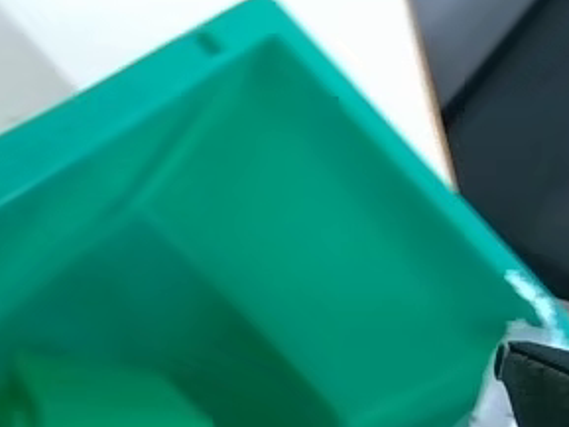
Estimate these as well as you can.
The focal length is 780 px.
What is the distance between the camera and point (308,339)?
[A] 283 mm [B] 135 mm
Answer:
A
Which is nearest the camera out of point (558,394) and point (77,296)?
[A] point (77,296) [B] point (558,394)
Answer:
B
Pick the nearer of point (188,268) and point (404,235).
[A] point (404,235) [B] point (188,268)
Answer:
A
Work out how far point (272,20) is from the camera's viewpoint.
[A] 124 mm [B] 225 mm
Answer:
B
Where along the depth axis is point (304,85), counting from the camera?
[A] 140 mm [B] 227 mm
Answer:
B
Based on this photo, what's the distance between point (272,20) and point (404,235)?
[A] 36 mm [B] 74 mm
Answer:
B
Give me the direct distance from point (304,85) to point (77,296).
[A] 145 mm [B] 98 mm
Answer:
B
